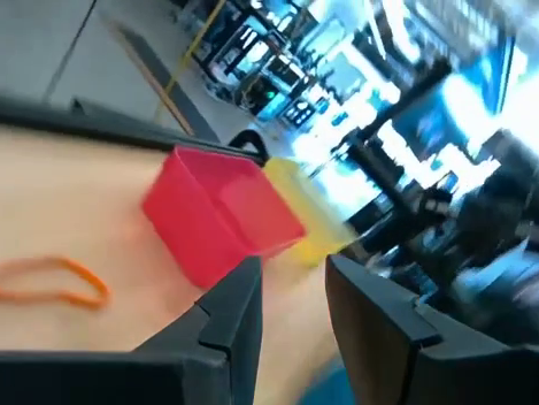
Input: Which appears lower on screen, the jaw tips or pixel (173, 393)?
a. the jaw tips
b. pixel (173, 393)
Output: b
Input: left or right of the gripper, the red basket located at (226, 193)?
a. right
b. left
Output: b
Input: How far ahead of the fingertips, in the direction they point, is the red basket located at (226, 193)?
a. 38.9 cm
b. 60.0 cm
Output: a
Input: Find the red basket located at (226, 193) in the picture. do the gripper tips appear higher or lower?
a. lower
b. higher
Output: a
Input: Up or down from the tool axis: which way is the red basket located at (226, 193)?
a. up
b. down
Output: b
